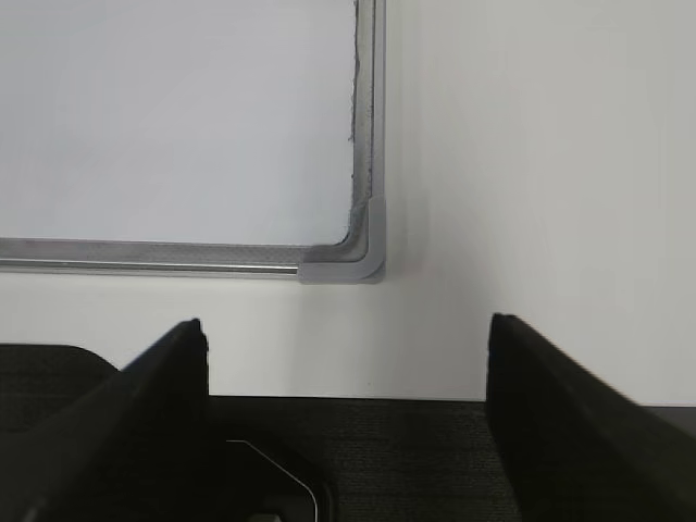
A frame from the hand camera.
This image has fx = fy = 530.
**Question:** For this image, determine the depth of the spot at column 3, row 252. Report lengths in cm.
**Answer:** 30.0 centimetres.

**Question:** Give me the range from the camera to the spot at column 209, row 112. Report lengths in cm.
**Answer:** 32.4 centimetres.

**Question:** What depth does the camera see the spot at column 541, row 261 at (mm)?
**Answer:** 304 millimetres.

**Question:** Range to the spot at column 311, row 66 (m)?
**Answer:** 0.332 metres.

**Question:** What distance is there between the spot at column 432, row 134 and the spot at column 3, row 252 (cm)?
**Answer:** 25.5 centimetres.

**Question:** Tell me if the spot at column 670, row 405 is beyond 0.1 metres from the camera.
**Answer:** Yes.

